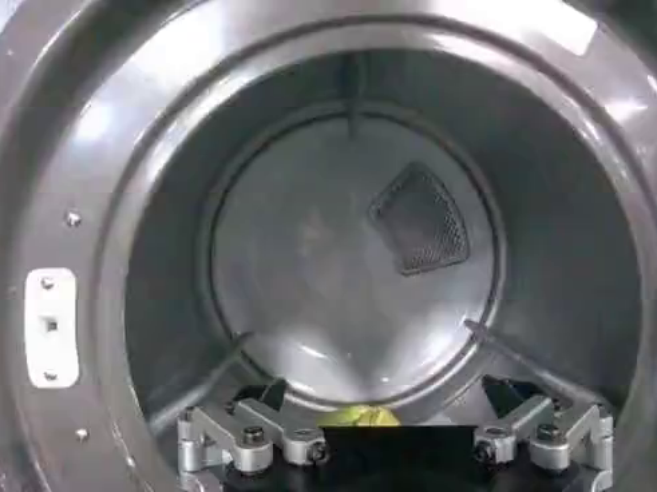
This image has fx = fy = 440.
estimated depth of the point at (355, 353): 91.0 centimetres
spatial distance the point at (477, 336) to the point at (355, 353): 25.2 centimetres
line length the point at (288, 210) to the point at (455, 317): 40.5 centimetres
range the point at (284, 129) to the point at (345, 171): 14.6 centimetres
